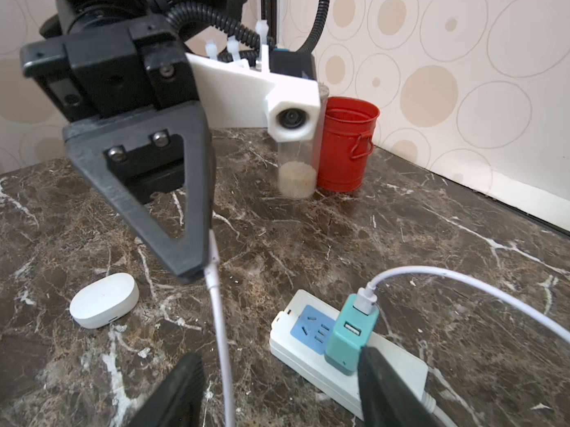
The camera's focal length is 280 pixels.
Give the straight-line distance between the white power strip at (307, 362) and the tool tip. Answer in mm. 155
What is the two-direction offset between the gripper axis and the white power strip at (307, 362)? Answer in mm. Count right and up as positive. 21, -125
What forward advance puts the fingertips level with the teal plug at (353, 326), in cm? 8.5
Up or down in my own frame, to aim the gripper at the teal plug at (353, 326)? down
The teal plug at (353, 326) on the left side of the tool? no
